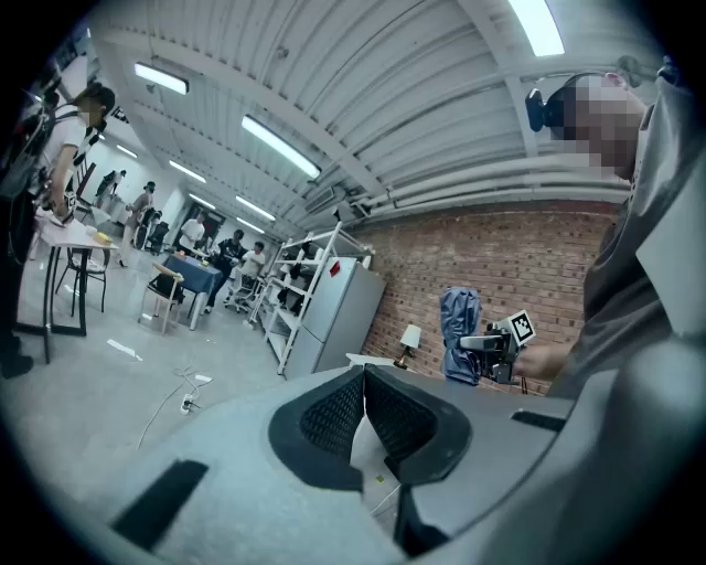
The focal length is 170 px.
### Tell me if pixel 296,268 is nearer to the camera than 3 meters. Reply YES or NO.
YES.

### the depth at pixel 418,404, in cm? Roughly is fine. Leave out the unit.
7

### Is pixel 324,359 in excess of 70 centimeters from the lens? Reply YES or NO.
YES.

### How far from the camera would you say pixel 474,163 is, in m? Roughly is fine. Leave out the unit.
1.41

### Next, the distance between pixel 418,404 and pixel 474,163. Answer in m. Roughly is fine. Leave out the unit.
2.30

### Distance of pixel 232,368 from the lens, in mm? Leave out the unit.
1387

